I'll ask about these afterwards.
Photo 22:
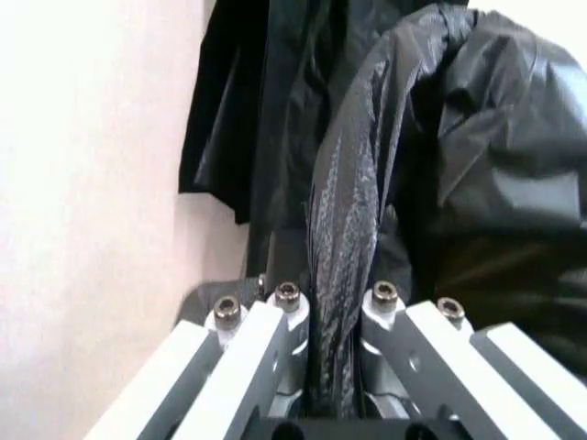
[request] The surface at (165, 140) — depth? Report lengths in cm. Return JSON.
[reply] {"answer_cm": 30.0}
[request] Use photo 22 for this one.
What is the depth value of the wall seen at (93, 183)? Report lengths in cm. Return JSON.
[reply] {"answer_cm": 28.2}
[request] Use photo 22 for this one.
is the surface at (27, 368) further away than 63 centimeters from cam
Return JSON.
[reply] {"answer": false}
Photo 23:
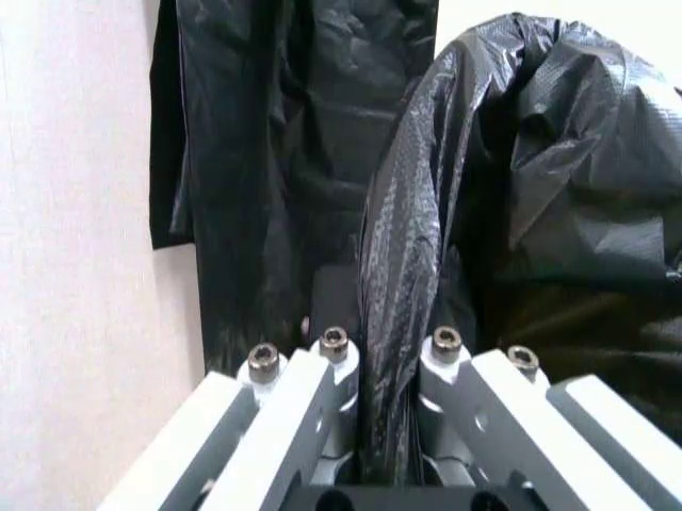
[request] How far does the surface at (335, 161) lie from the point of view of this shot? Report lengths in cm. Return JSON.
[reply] {"answer_cm": 36.6}
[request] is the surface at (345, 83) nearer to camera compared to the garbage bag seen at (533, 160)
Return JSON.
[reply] {"answer": false}
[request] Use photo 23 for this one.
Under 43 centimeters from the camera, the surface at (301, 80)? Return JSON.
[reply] {"answer": true}
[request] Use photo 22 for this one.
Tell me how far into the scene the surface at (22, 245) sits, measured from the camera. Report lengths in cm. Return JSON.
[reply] {"answer_cm": 27.0}
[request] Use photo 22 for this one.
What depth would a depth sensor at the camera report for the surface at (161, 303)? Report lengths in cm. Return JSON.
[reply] {"answer_cm": 33.9}
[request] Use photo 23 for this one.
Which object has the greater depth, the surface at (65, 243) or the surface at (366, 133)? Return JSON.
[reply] {"answer": "surface at (366, 133)"}
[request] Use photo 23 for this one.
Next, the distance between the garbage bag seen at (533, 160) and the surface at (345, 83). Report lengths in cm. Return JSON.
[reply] {"answer_cm": 24.8}
